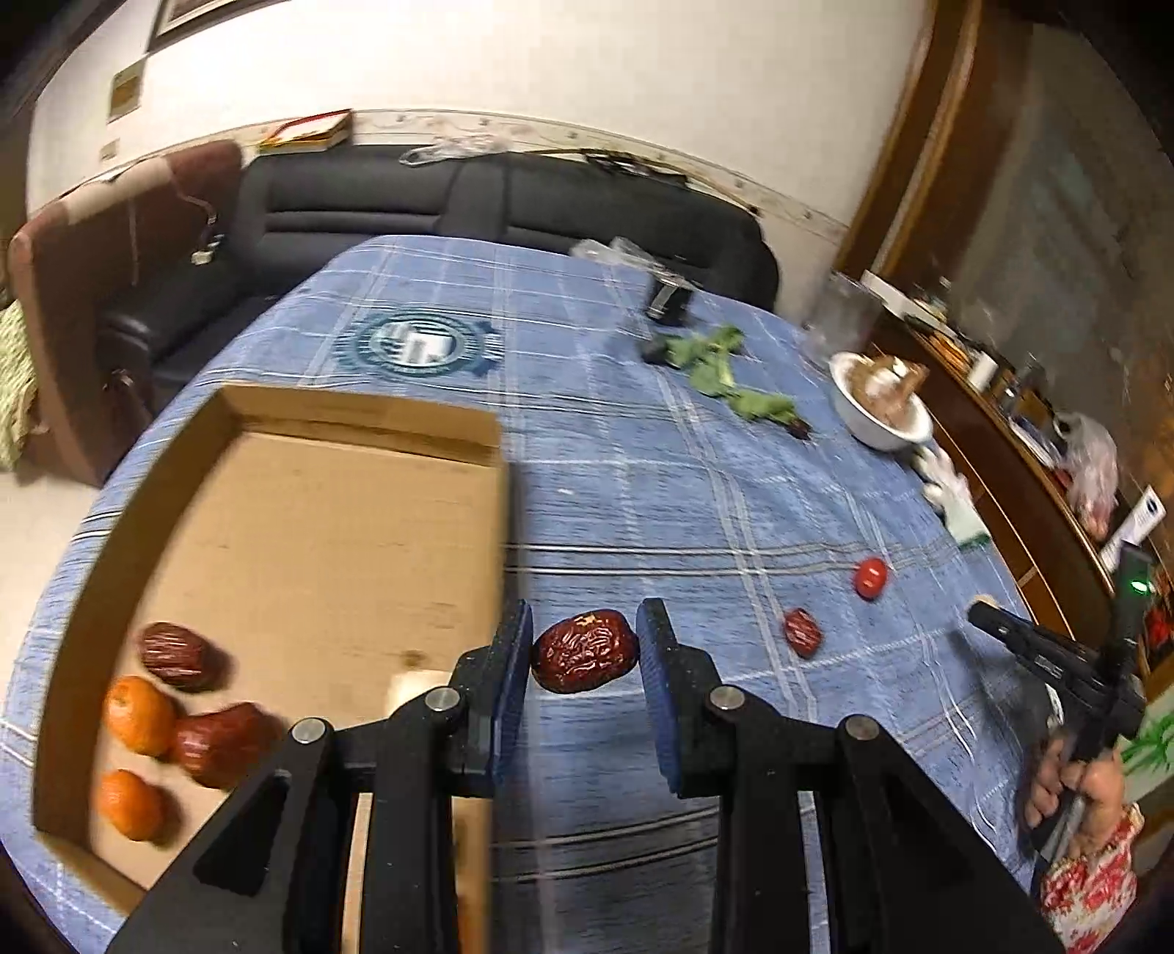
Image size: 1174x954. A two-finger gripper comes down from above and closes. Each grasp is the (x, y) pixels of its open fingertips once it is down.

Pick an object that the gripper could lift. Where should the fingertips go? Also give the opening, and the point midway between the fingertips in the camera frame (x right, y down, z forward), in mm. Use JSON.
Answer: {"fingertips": [[775, 591], [814, 687]], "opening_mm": 68, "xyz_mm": [128, 88, 244]}

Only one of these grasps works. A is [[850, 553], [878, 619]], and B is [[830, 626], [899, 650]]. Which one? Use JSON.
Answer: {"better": "A", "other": "misses"}

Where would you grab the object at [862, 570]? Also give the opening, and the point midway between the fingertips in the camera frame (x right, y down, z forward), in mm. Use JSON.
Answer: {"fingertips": [[844, 561], [881, 608]], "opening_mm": 49, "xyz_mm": [210, 69, 289]}

